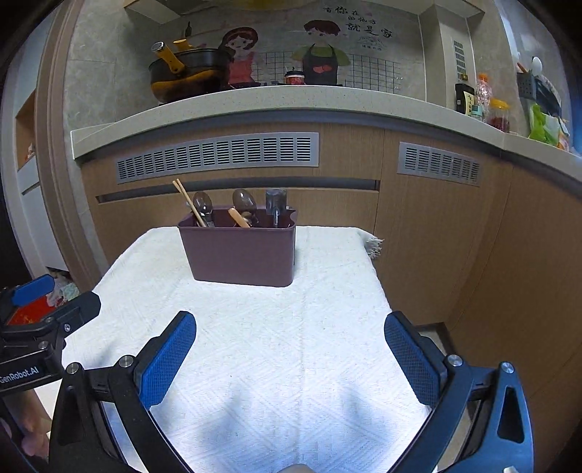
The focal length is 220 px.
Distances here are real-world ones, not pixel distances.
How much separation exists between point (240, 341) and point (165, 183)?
0.468 meters

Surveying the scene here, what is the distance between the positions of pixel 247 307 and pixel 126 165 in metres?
0.549

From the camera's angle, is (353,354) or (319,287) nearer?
(353,354)

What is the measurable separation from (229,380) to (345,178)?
0.464 meters

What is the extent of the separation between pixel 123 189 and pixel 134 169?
0.083 meters

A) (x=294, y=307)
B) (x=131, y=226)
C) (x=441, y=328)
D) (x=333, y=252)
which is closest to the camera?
(x=294, y=307)

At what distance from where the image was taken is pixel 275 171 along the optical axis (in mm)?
494

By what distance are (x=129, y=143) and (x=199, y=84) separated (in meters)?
0.298

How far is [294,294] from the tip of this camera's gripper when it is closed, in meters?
0.216

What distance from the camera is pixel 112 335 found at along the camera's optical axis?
24.2cm

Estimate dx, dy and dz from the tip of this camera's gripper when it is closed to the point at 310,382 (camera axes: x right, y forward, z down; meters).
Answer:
(0.021, 0.083, 0.112)

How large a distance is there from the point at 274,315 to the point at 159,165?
484 millimetres

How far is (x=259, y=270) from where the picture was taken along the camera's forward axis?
0.344 meters

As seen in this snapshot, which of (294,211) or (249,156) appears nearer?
(294,211)

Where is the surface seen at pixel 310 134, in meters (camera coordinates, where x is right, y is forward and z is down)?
(0.044, 0.447, -0.246)

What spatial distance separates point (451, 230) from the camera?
0.532 m

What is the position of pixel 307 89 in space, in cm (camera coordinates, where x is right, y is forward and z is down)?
(3.5, 37.6, -32.2)

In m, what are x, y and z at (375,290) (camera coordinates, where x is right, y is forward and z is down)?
(0.139, 0.341, 0.071)

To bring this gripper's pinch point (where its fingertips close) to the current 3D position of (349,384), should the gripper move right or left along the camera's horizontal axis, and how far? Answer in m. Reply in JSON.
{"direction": "right", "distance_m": 0.064}

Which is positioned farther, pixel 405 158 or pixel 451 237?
pixel 451 237

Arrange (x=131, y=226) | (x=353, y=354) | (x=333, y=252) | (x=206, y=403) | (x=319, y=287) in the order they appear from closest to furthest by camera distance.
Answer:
(x=206, y=403) → (x=353, y=354) → (x=319, y=287) → (x=333, y=252) → (x=131, y=226)

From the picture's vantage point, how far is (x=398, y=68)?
717 millimetres

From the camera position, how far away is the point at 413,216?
523 mm

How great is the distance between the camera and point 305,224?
55.5 centimetres

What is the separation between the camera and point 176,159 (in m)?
0.483

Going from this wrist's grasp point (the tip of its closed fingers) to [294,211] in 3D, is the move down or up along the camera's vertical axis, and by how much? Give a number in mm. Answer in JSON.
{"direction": "up", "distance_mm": 94}

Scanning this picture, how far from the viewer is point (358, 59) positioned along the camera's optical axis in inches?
28.56
